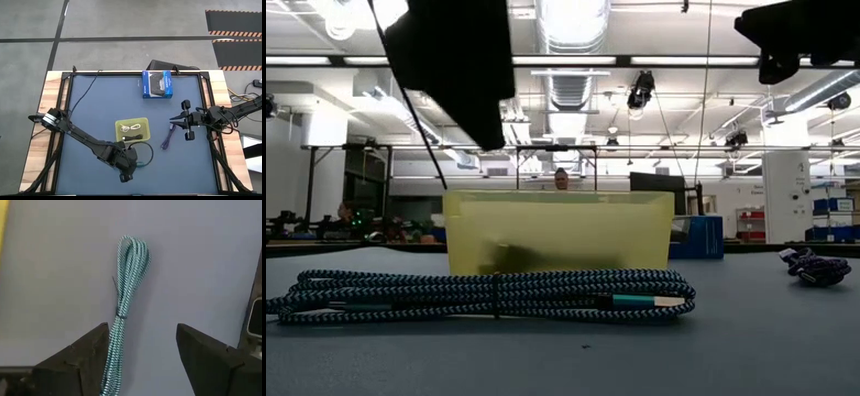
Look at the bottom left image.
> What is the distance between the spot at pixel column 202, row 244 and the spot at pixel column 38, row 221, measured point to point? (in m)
0.182 m.
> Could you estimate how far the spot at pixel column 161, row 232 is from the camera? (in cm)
20.1 cm.
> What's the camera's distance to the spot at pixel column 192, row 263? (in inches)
8.3 in.
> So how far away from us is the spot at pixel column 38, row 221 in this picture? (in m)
0.174 m.
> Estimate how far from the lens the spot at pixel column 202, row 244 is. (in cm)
21.2 cm.
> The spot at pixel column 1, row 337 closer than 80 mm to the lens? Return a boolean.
False
